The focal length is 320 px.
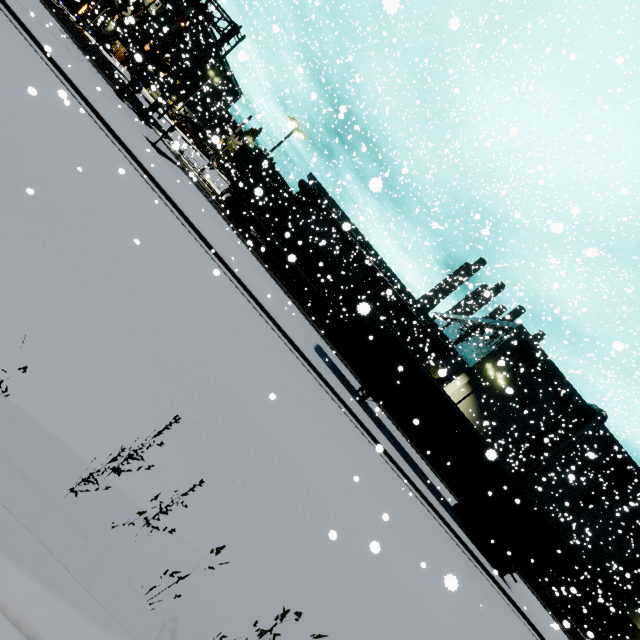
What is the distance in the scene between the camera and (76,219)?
19.9 ft

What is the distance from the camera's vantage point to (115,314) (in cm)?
505

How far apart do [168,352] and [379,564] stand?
6082 mm

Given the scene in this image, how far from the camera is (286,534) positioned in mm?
4824

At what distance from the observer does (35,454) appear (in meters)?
2.77

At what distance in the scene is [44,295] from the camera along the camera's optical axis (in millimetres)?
4094

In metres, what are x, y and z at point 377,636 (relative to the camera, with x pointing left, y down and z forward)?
(-0.89, 4.91, 4.97)

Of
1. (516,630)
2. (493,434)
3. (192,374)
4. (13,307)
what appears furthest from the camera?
(493,434)

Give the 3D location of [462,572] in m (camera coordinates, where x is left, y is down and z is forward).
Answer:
(-5.20, 9.21, 11.67)

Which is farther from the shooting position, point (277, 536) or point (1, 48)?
point (1, 48)

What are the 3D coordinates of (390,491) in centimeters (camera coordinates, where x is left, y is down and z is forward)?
(-245, 596, 1112)

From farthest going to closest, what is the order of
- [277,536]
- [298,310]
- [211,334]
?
1. [298,310]
2. [211,334]
3. [277,536]

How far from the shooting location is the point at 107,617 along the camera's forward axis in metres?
2.16

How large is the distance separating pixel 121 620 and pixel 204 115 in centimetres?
8360

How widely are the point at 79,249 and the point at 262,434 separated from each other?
4.64 metres

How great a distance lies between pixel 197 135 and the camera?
6284 cm

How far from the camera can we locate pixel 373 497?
9.23 m

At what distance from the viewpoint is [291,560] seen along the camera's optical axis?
454cm

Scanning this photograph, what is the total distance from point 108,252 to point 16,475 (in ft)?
16.0

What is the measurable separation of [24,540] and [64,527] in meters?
0.47

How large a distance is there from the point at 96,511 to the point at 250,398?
4.18m

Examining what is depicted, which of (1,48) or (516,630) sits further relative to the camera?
(516,630)

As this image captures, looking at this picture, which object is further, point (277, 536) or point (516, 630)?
point (516, 630)
